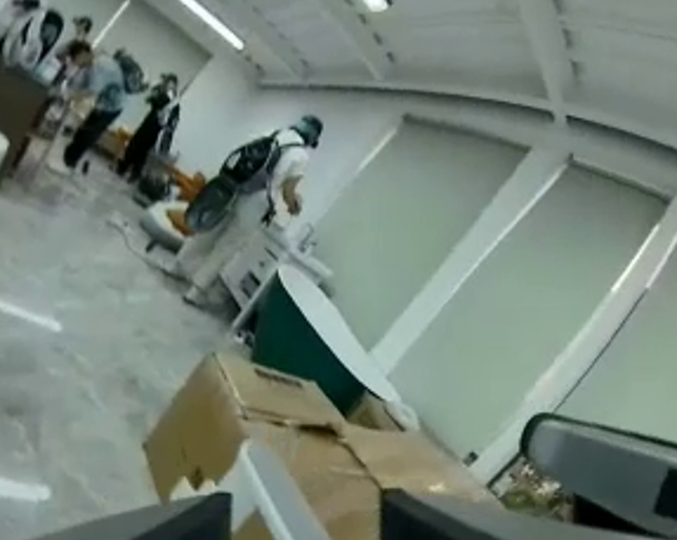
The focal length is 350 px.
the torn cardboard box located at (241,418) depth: 0.82 meters.
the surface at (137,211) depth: 3.58 meters.
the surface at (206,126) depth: 5.07 meters.
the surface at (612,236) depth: 1.93 meters.
